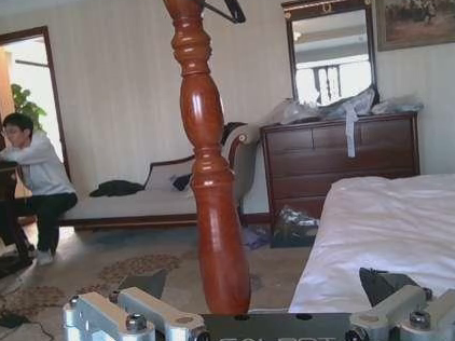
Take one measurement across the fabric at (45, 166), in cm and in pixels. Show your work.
True size: about 32.6 cm
Edges: (22, 180), (59, 159)
Size in the image = sqrt((59 - 22)^2 + (180 - 159)^2) = 43 px
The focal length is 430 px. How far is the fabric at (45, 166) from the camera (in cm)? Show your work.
Depth = focal length * true size / size in the image = 430 * 32.6 / 43 = 326.0 cm
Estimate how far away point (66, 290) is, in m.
2.692
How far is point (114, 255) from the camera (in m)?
3.397
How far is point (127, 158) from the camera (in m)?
4.257
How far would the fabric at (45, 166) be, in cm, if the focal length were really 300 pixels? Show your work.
Depth = focal length * true size / size in the image = 300 * 32.6 / 43 = 227.4 cm
